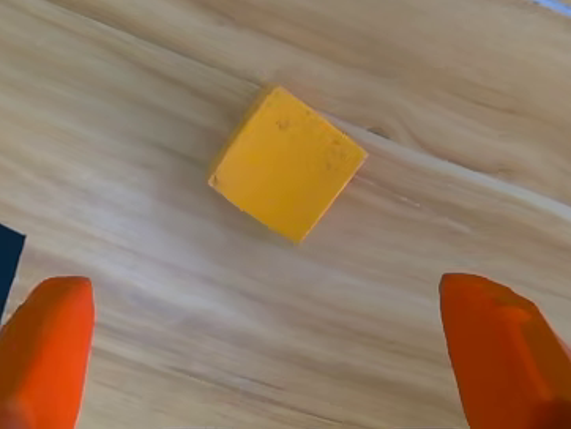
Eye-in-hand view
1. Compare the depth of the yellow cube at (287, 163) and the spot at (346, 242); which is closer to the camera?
the yellow cube at (287, 163)
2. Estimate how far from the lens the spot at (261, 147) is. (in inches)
8.1 in
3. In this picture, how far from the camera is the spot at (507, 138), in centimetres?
25.1 cm
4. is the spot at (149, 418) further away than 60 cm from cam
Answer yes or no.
no
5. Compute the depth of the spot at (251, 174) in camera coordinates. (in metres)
0.206 m
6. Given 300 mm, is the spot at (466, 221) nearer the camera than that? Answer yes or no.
yes
